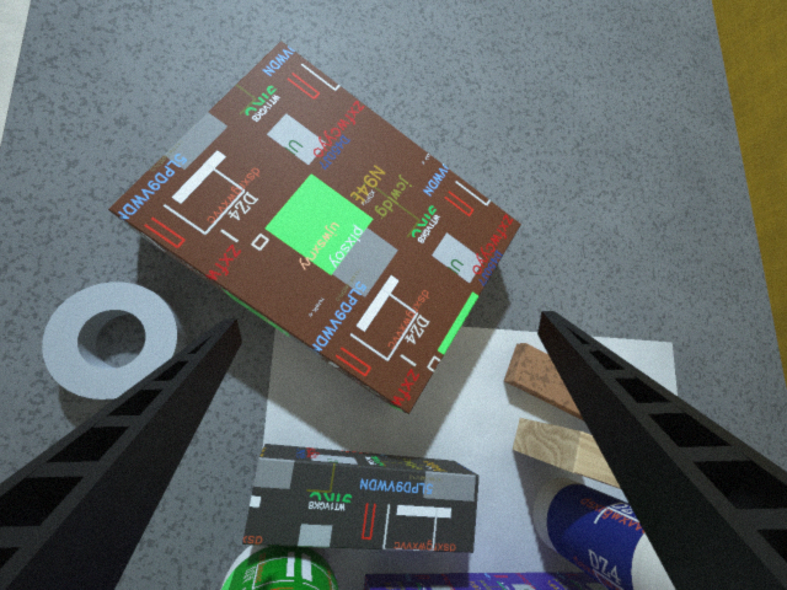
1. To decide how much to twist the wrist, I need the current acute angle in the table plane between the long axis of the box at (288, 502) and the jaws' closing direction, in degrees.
9 degrees
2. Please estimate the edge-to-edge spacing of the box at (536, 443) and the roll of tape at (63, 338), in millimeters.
224 millimetres
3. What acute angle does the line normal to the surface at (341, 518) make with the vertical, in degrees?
0 degrees
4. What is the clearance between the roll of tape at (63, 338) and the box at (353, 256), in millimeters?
22 millimetres
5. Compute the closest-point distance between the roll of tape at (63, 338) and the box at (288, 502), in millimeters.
69 millimetres
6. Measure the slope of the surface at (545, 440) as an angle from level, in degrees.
90 degrees
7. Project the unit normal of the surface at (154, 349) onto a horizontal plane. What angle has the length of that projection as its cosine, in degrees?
90 degrees
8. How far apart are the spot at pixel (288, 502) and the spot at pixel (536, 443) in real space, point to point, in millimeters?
154 millimetres
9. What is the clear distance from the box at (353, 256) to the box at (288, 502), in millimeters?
29 millimetres
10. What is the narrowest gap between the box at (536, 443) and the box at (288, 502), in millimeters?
44 millimetres
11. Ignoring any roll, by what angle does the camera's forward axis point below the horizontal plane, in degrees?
73 degrees
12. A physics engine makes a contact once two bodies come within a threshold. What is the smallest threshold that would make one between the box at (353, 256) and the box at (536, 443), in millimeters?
83 millimetres
